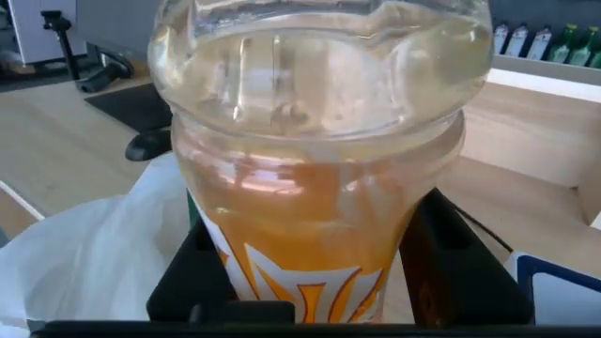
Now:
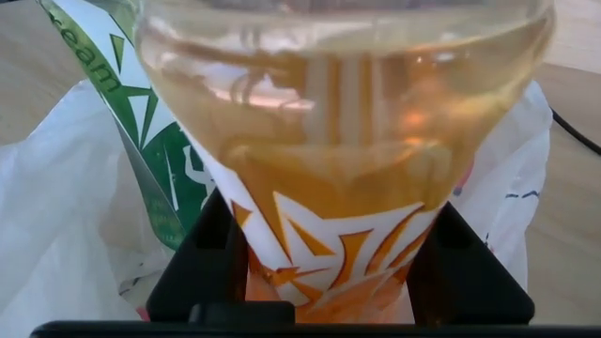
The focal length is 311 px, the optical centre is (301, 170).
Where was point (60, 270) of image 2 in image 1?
[143, 262]
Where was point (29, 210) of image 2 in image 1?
[128, 229]
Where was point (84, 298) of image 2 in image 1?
[155, 277]
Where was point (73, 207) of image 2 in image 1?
[146, 231]
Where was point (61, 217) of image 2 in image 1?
[141, 235]
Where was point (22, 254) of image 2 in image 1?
[126, 252]
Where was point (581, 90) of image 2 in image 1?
[450, 169]
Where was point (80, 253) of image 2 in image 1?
[150, 255]
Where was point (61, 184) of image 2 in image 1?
[142, 217]
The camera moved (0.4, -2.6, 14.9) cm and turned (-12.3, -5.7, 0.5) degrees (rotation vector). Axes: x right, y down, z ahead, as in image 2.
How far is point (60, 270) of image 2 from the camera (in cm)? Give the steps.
Same point in image 1: (143, 262)
Lens distortion: small
Without the rotation = (143, 262) rotated by (12.3, 5.7, -0.5) degrees = (186, 191)
Disparity in x = 186 − 60 = 126 px
Pixels from centre = 186 − 301 = -115 px
Depth = (focal length × move right − pixels from centre × move ahead) ÷ disparity = (311 × 0.4 − (-115) × 14.9) ÷ 126 = (124.4 − (-1713.5)) ÷ 126 = 1837.9 ÷ 126 = 14.6 cm
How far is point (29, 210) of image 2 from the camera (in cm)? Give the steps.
Same point in image 1: (128, 229)
Lens distortion: small
Without the rotation = (128, 229) rotated by (12.3, 5.7, -0.5) degrees = (169, 162)
Disparity in x = 169 − 29 = 140 px
Pixels from centre = 169 − 301 = -132 px
Depth = (focal length × move right − pixels from centre × move ahead) ÷ disparity = (311 × 0.4 − (-132) × 14.9) ÷ 140 = (124.4 − (-1966.8)) ÷ 140 = 2091.2 ÷ 140 = 14.9 cm
